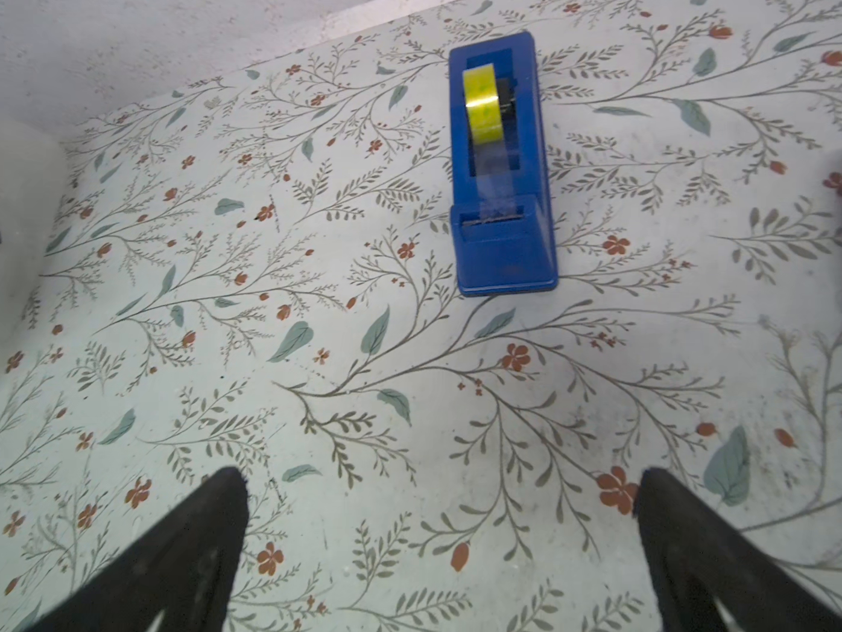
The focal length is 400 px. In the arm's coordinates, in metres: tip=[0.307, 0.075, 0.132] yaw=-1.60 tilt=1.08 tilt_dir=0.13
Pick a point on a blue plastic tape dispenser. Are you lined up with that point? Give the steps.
Blue plastic tape dispenser: pixel (502, 213)
Where the gripper would land, going straight down: (516, 528)
Gap right in the image ≈ 0.013 m, ignoring height (the point only appears left of the landing spot because of the viewpoint)
Gap up in the image ≈ 0.121 m
Image right, in the arm's axes = (cos(yaw), sin(yaw)) = (cos(-1.60), sin(-1.60)) = (-0.029, -1.000)
Image up, in the arm's axes = (-sin(yaw), cos(yaw)) = (1.000, -0.029)
Move = gap right × image right + gap up × image up = 0.013 × (-0.029, -1.000) + 0.121 × (1.000, -0.029) = (0.121, -0.017) m
Target = tip + move = (0.307, 0.075) + (0.121, -0.017) = (0.428, 0.058) m
Distance to move = √(0.121² + (-0.017)²) = 0.122 m
Lined up (within 0.02 m)? 0.122 ≥ 0.02, so no
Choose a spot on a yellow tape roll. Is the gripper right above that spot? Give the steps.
Yellow tape roll: pixel (482, 102)
Where the gripper would land, going straight down: (516, 528)
Gap right in the image ≈ 0.008 m, ignoring height (the point only appears left of the landing spot because of the viewpoint)
Gap up in the image ≈ 0.191 m
Image right, in the arm's axes = (cos(yaw), sin(yaw)) = (cos(-1.60), sin(-1.60)) = (-0.029, -1.000)
Image up, in the arm's axes = (-sin(yaw), cos(yaw)) = (1.000, -0.029)
Move = gap right × image right + gap up × image up = 0.008 × (-0.029, -1.000) + 0.191 × (1.000, -0.029) = (0.191, -0.014) m
Target = tip + move = (0.307, 0.075) + (0.191, -0.014) = (0.498, 0.061) m
Distance to move = √(0.191² + (-0.014)²) = 0.192 m
Lined up (within 0.02 m)? 0.192 ≥ 0.02, so no
